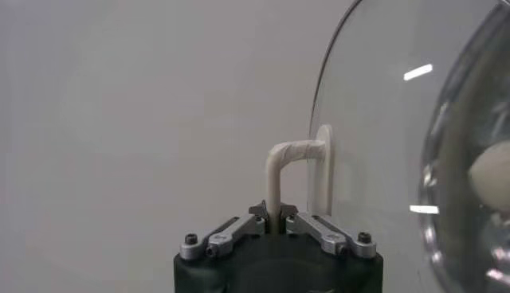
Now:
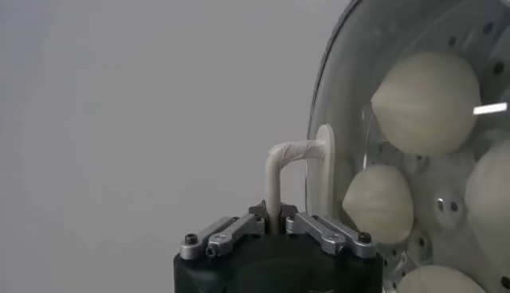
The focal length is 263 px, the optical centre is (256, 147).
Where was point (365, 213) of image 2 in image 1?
[493, 186]
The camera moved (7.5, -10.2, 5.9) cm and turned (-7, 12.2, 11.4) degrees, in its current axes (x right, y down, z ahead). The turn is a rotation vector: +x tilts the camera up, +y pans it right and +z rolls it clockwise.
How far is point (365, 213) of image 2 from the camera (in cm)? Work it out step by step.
In image 1: (493, 186)
Lens distortion: small
Without the rotation = (493, 186) rotated by (7, -12.2, -11.4) degrees = (406, 115)
Parallax in y = 115 - 213 = -98 px
Pixels from centre = 115 - 147 = -32 px
Depth = (focal length * move down - pixels from centre * move ahead) / parallax = (263 * (-10.2) - (-32) * 5.9) / (-98) = (-2682.6 - (-188.8)) / (-98) = -2493.8 / (-98) = 25.4 cm
